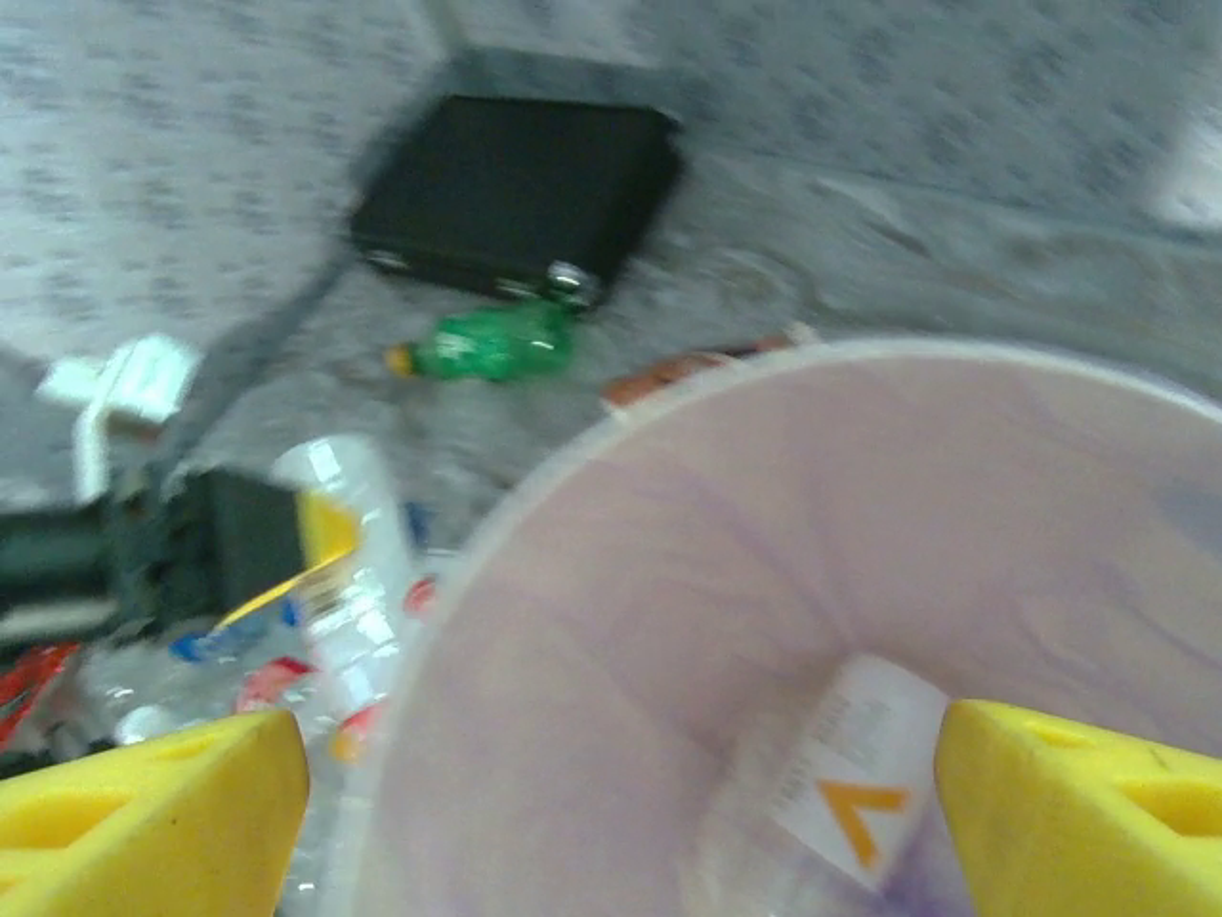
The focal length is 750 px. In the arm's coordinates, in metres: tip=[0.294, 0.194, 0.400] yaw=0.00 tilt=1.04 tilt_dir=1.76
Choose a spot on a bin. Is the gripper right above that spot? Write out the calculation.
Bin: at (990, 516)
Going straight down, the gripper lands at: (833, 883)
Offset right in the image ≈ 0.082 m
Offset up in the image ≈ 0.097 m
Image right, in the arm's axes = (cos(yaw), sin(yaw)) = (cos(0.00), sin(0.00)) = (1.000, 0.000)
Image up, in the arm's axes = (-sin(yaw), cos(yaw)) = (0.000, 1.000)
Move = offset right * image right + offset up * image up = 0.082 * (1.000, 0.000) + 0.097 * (0.000, 1.000) = (0.082, 0.097) m
Target = tip + move = (0.294, 0.194) + (0.082, 0.097) = (0.376, 0.291) m
Distance to move = sqrt(0.082^2 + 0.097^2) = 0.127 m
Lined up (within 0.02 m)? 0.127 >= 0.02, so no
